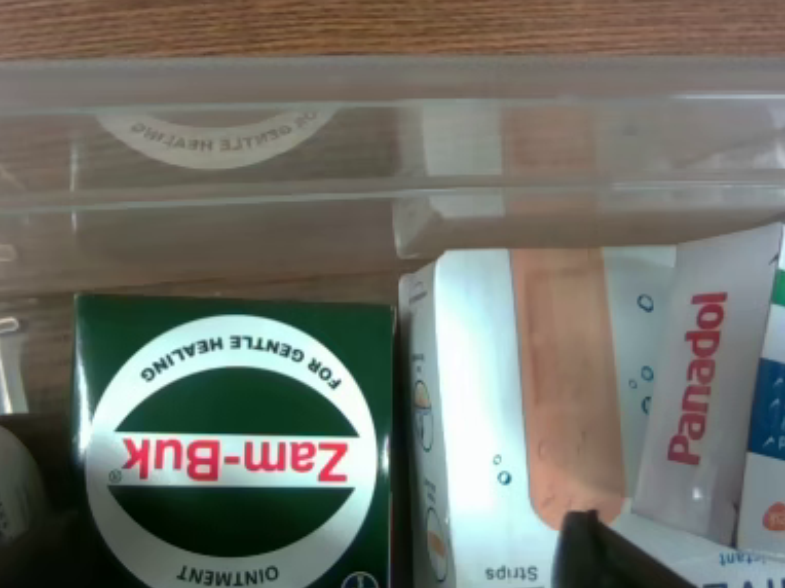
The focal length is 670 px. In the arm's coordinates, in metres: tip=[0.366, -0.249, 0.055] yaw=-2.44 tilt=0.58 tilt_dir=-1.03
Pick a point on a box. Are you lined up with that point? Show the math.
Box: at (231, 389)
Where the gripper would land: (302, 506)
Gap right in the picture: about -0.014 m
Gap up in the picture: about 0.022 m
Picture right, in the arm's axes = (cos(yaw), sin(yaw)) = (cos(-2.44), sin(-2.44)) = (-0.764, -0.645)
Picture up, in the arm's axes = (-sin(yaw), cos(yaw)) = (0.645, -0.764)
Move = gap right * picture right + gap up * picture up = -0.014 * (-0.764, -0.645) + 0.022 * (0.645, -0.764) = (0.025, -0.008) m
Goal = tip + move = (0.366, -0.249) + (0.025, -0.008) = (0.391, -0.257) m
Length of the move = sqrt(0.025^2 + (-0.008)^2) = 0.026 m
Lined up (within 0.02 m)? 0.026 >= 0.02, so no
